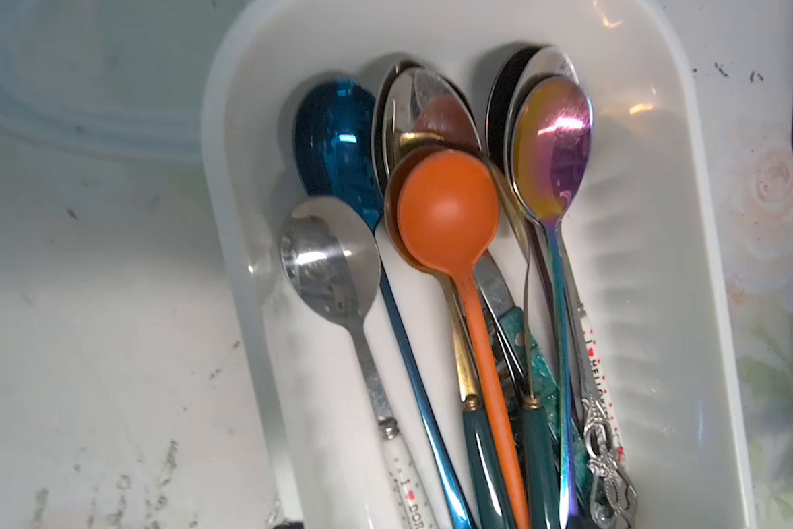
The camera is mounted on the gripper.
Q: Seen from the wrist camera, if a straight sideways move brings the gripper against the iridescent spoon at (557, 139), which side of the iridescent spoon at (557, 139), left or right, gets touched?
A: Left
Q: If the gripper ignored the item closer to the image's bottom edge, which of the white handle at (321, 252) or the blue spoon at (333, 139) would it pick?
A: The blue spoon
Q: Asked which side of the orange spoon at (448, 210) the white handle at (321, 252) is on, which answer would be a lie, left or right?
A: Right
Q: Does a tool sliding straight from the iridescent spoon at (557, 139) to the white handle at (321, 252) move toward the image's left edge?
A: Yes
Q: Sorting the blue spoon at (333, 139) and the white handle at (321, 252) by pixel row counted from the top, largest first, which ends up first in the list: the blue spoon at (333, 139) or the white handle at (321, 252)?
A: The white handle
